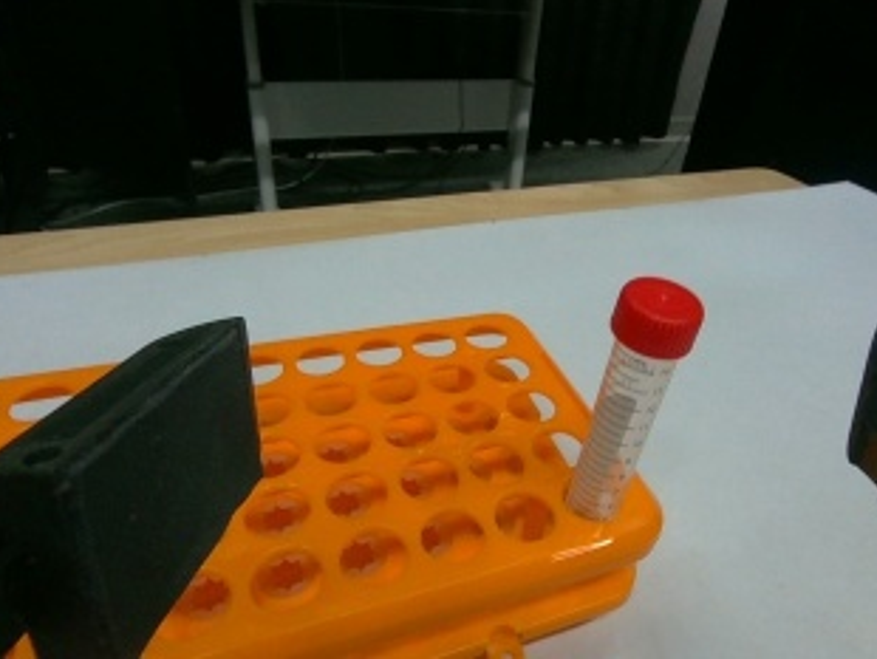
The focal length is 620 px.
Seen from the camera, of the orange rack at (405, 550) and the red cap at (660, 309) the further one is the orange rack.
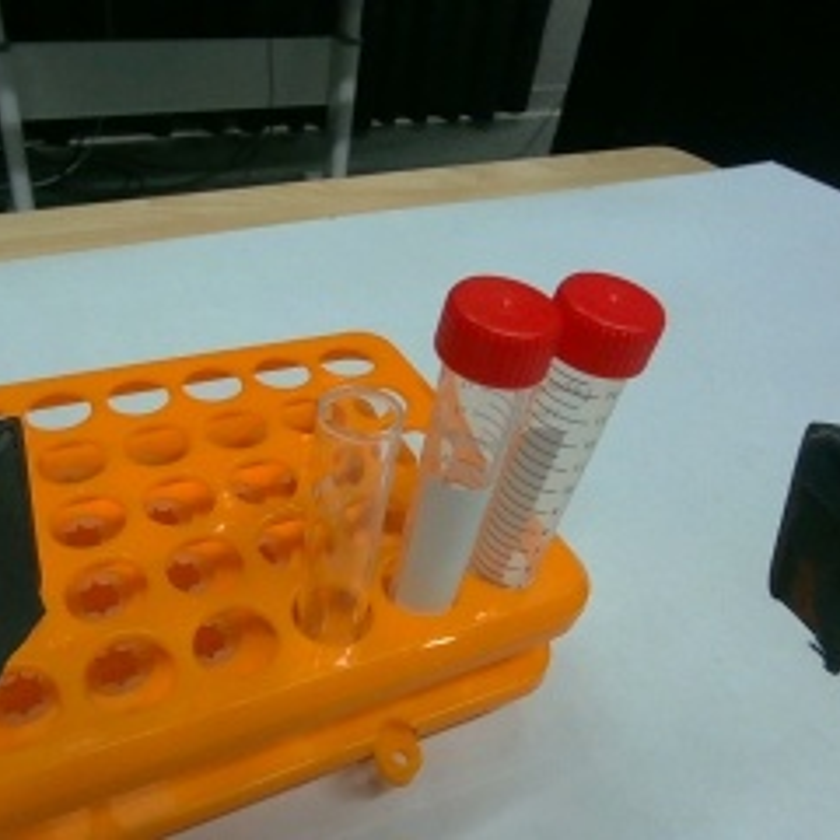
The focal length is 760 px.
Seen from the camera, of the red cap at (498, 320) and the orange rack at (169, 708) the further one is the orange rack.
